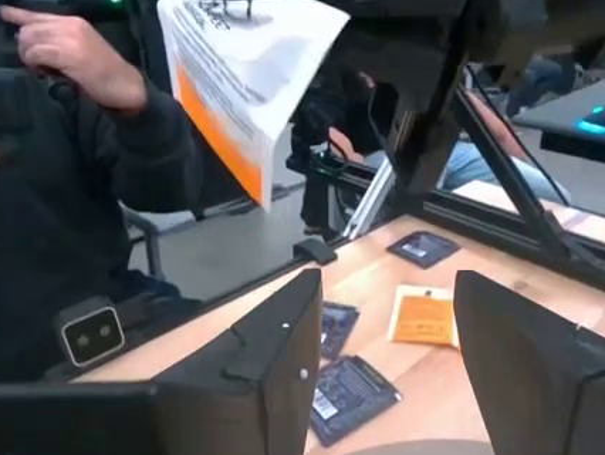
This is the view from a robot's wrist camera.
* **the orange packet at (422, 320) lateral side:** right
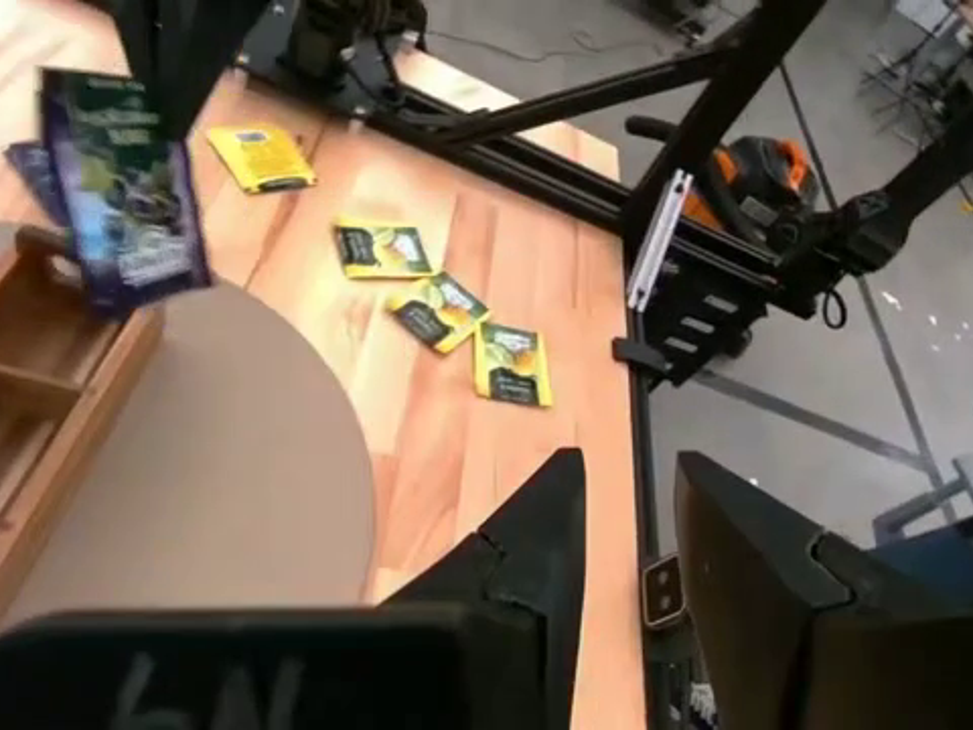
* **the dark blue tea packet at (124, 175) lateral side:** left
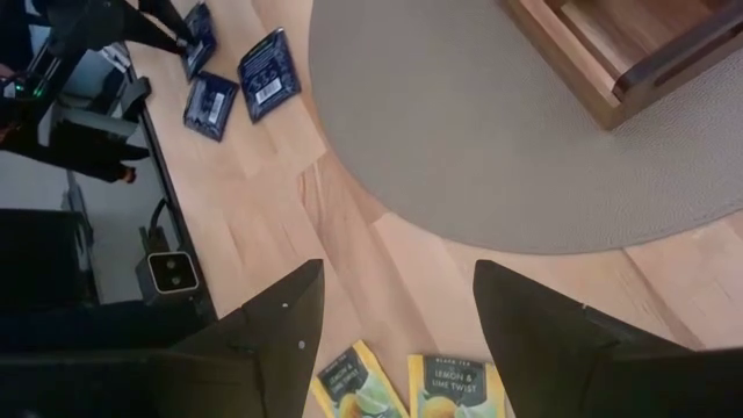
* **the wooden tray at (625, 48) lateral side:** right
